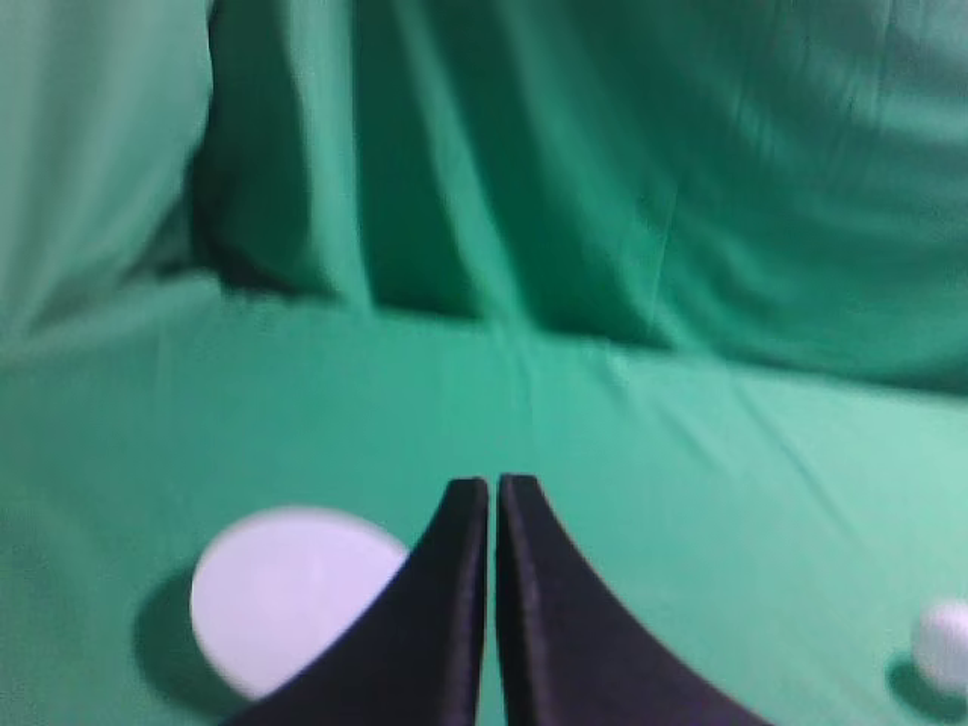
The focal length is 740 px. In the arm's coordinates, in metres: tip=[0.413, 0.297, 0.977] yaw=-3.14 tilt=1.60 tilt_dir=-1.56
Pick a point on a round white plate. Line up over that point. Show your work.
Round white plate: at (291, 575)
Going straight down, the gripper lands: below the image
Offset right in the image ≈ -0.066 m
Offset up in the image ≈ 0.204 m
Image right, in the arm's axes = (cos(yaw), sin(yaw)) = (cos(-3.14), sin(-3.14)) = (-1.000, -0.002)
Image up, in the arm's axes = (-sin(yaw), cos(yaw)) = (0.002, -1.000)
Move = offset right × image right + offset up × image up = -0.066 × (-1.000, -0.002) + 0.204 × (0.002, -1.000) = (0.066, -0.204) m
New position = tip + move = (0.413, 0.297) + (0.066, -0.204) = (0.479, 0.093) m
Distance to move = √(0.066² + (-0.204)²) = 0.214 m
Lined up before the move (within 0.02 m)? 0.214 ≥ 0.02, so no
